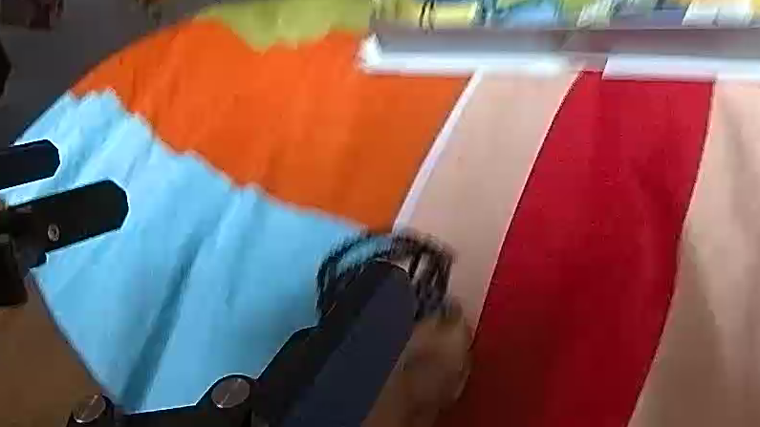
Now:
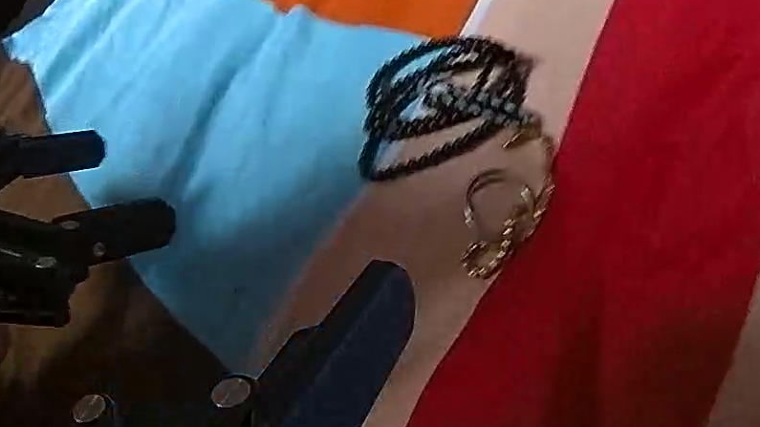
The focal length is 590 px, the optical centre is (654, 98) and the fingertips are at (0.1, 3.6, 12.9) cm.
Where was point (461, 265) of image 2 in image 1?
out of view
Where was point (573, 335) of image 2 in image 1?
out of view
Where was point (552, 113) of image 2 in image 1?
[469, 301]
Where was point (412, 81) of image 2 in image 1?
[353, 271]
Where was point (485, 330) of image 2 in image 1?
out of view
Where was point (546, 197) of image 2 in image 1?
[465, 376]
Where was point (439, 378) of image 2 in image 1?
out of view
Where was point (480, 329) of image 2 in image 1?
out of view
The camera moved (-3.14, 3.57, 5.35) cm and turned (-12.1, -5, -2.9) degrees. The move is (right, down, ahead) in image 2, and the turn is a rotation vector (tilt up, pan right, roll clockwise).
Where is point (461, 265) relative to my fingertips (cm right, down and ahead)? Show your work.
Match in image 1: out of view, so can't triangulate
Depth by eye ≈ 21.7 cm
Right of the camera ≈ -7.6 cm
Down from the camera ≈ 6.6 cm
From the fingertips = (right, down, depth) - fingertips = (-7.6, 6.6, 21.7) - (0.1, 3.6, 12.9) = (-7.7, 3.0, 8.8) cm
Between the fingers? no
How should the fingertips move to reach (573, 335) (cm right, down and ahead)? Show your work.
Match in image 1: out of view, so can't triangulate
Depth by eye ≈ 17.9 cm
Right of the camera ≈ -2.7 cm
Down from the camera ≈ 7.7 cm
From the fingertips = (right, down, depth) - fingertips = (-2.7, 7.7, 17.9) - (0.1, 3.6, 12.9) = (-2.8, 4.1, 5.0) cm
Between the fingers? no
